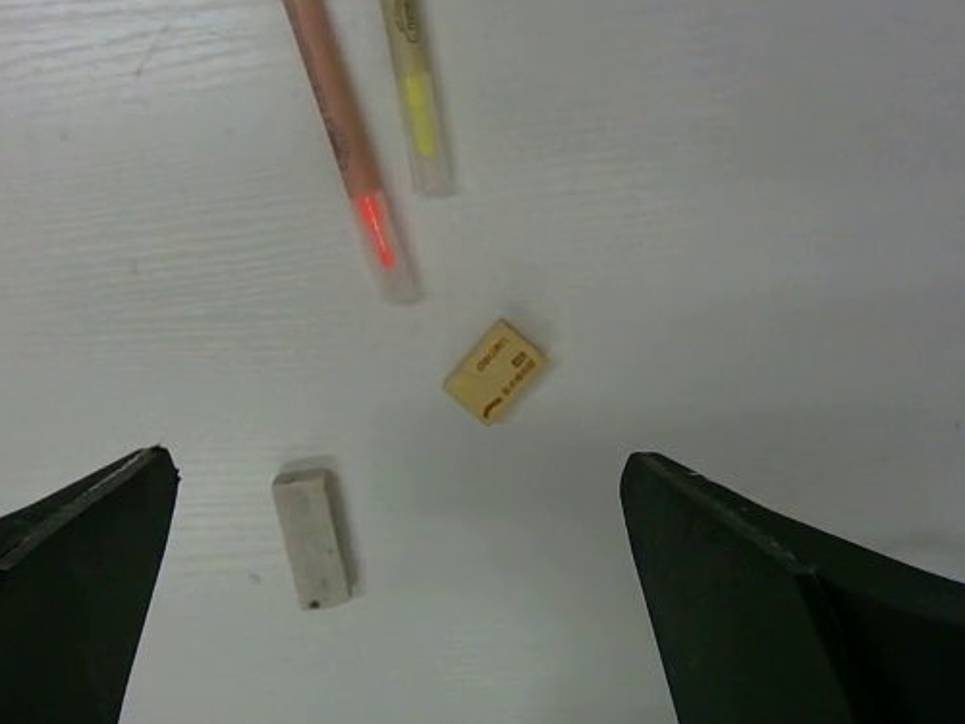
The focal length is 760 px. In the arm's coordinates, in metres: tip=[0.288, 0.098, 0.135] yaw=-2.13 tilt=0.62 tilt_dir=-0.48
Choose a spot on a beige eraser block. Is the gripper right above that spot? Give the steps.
Beige eraser block: pixel (504, 363)
Going straight down, the gripper lands at: (419, 335)
Offset right in the image ≈ 0.030 m
Offset up in the image ≈ -0.008 m
Image right, in the arm's axes = (cos(yaw), sin(yaw)) = (cos(-2.13), sin(-2.13)) = (-0.531, -0.848)
Image up, in the arm's axes = (-sin(yaw), cos(yaw)) = (0.848, -0.531)
Move = offset right · image right + offset up · image up = 0.030 · (-0.531, -0.848) + (-0.008) · (0.848, -0.531) = (-0.023, -0.021) m
Goal = tip + move = (0.288, 0.098) + (-0.023, -0.021) = (0.265, 0.077) m
Length of the move = √((-0.023)² + (-0.021)²) = 0.031 m
Lined up (within 0.02 m)? 0.031 ≥ 0.02, so no
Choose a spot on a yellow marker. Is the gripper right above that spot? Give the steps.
Yellow marker: pixel (410, 26)
Going straight down, the gripper lands at: (419, 335)
Offset right in the image ≈ -0.003 m
Offset up in the image ≈ 0.102 m
Image right, in the arm's axes = (cos(yaw), sin(yaw)) = (cos(-2.13), sin(-2.13)) = (-0.531, -0.848)
Image up, in the arm's axes = (-sin(yaw), cos(yaw)) = (0.848, -0.531)
Move = offset right · image right + offset up · image up = -0.003 · (-0.531, -0.848) + 0.102 · (0.848, -0.531) = (0.088, -0.052) m
Goal = tip + move = (0.288, 0.098) + (0.088, -0.052) = (0.376, 0.046) m
Length of the move = √(0.088² + (-0.052)²) = 0.102 m
Lined up (within 0.02 m)? 0.102 ≥ 0.02, so no
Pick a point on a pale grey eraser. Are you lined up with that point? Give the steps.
Pale grey eraser: pixel (303, 491)
Going straight down, the gripper lands at: (419, 335)
Offset right in the image ≈ -0.042 m
Offset up in the image ≈ -0.058 m
Image right, in the arm's axes = (cos(yaw), sin(yaw)) = (cos(-2.13), sin(-2.13)) = (-0.531, -0.848)
Image up, in the arm's axes = (-sin(yaw), cos(yaw)) = (0.848, -0.531)
Move = offset right · image right + offset up · image up = -0.042 · (-0.531, -0.848) + (-0.058) · (0.848, -0.531) = (-0.027, 0.066) m
Goal = tip + move = (0.288, 0.098) + (-0.027, 0.066) = (0.261, 0.164) m
Length of the move = √((-0.027)² + 0.066²) = 0.071 m
Lined up (within 0.02 m)? 0.071 ≥ 0.02, so no
